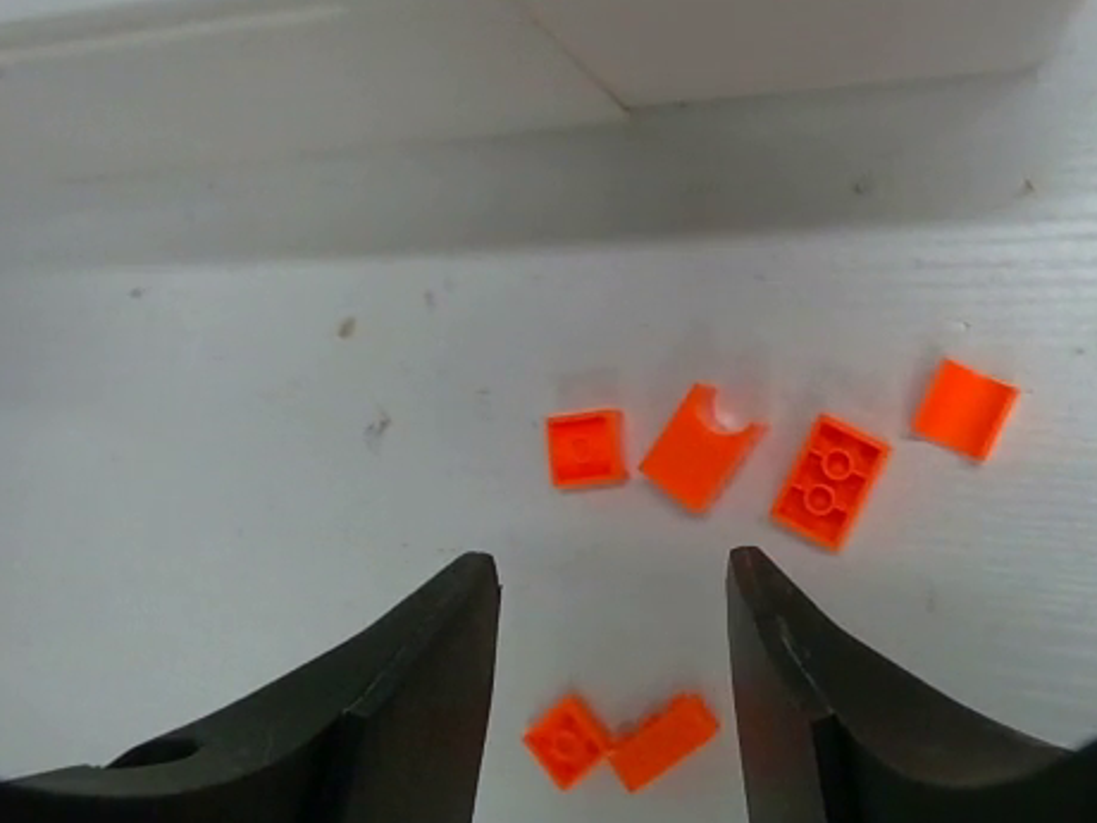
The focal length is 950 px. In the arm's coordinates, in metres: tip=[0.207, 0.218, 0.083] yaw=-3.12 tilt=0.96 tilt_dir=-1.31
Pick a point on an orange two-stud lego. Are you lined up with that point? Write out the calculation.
Orange two-stud lego: pixel (695, 459)
Spot straight below the gripper: (715, 548)
Gap right in the picture: about 0.000 m
Gap up in the picture: about 0.019 m
Picture right, in the arm's axes = (cos(yaw), sin(yaw)) = (cos(-3.12), sin(-3.12)) = (-1.000, -0.022)
Picture up, in the arm's axes = (-sin(yaw), cos(yaw)) = (0.022, -1.000)
Move = gap right * picture right + gap up * picture up = 0.000 * (-1.000, -0.022) + 0.019 * (0.022, -1.000) = (0.000, -0.019) m
Goal = tip + move = (0.207, 0.218) + (0.000, -0.019) = (0.207, 0.199) m
Length of the move = sqrt(0.000^2 + (-0.019)^2) = 0.019 m
Lined up (within 0.02 m)? 0.019 < 0.02, so yes
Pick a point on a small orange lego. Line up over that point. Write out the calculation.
Small orange lego: pixel (964, 406)
Spot straight below the gripper: (715, 548)
Gap right in the picture: about 0.053 m
Gap up in the picture: about 0.029 m
Picture right, in the arm's axes = (cos(yaw), sin(yaw)) = (cos(-3.12), sin(-3.12)) = (-1.000, -0.022)
Picture up, in the arm's axes = (-sin(yaw), cos(yaw)) = (0.022, -1.000)
Move = gap right * picture right + gap up * picture up = 0.053 * (-1.000, -0.022) + 0.029 * (0.022, -1.000) = (-0.052, -0.030) m
Goal = tip + move = (0.207, 0.218) + (-0.052, -0.030) = (0.155, 0.188) m
Length of the move = sqrt((-0.052)^2 + (-0.030)^2) = 0.060 m
Already lined up (within 0.02 m)? 0.060 >= 0.02, so no
